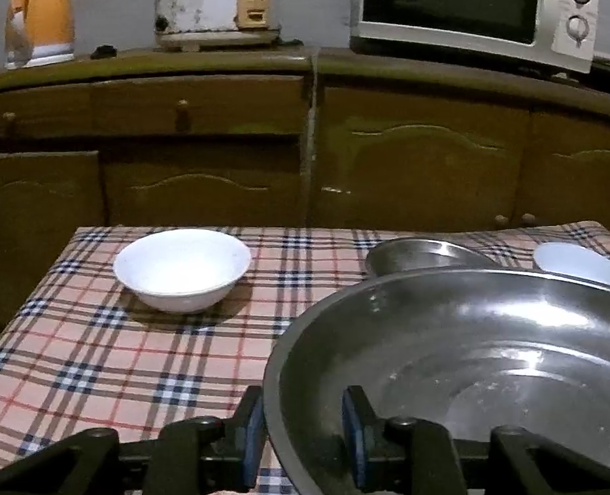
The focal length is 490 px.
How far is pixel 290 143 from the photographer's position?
0.83 metres

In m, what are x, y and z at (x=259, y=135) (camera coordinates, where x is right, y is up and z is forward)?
(-0.077, 0.190, 0.808)

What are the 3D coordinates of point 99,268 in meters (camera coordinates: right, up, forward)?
(-0.268, -0.024, 0.597)

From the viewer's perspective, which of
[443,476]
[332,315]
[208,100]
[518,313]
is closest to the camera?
[443,476]

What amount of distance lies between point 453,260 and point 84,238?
1.713 ft

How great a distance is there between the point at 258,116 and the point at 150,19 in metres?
0.65

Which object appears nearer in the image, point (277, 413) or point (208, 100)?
point (277, 413)

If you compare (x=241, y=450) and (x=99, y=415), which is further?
(x=99, y=415)

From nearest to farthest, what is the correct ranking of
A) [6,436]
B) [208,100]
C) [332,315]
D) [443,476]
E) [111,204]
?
[443,476] → [332,315] → [6,436] → [208,100] → [111,204]

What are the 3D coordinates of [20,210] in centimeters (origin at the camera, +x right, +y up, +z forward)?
(-58.8, 8.7, 88.6)

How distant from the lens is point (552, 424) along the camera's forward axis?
0.18m

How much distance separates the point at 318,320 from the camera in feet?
0.63

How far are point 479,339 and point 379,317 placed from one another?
0.176 ft

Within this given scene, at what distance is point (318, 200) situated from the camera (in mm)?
869

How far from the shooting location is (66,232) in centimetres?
90.1

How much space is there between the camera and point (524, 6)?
2.494 ft

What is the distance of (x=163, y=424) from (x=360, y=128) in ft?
1.96

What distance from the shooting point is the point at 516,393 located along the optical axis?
0.20m

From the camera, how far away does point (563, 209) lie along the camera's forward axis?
0.84m

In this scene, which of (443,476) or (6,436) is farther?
(6,436)

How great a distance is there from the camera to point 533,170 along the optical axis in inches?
32.30

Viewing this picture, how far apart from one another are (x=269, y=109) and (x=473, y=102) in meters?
0.35

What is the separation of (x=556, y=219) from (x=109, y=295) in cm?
79.0
